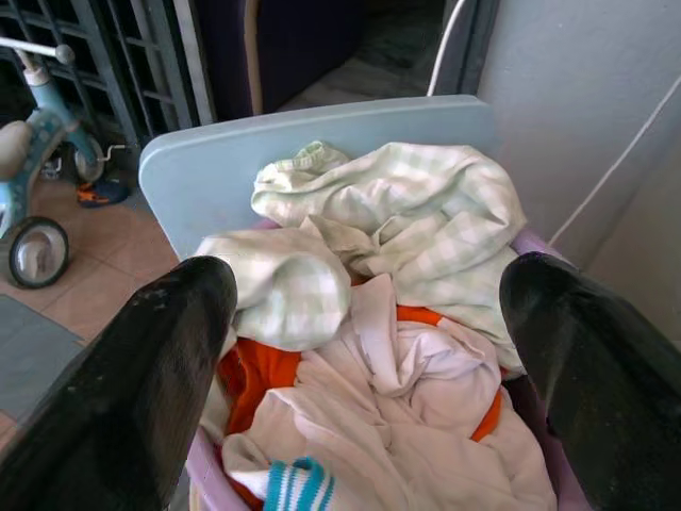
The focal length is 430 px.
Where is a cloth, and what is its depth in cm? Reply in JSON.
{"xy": [429, 215], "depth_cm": 38.2}
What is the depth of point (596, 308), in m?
0.071
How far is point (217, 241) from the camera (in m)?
0.288
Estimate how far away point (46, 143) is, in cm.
109.9
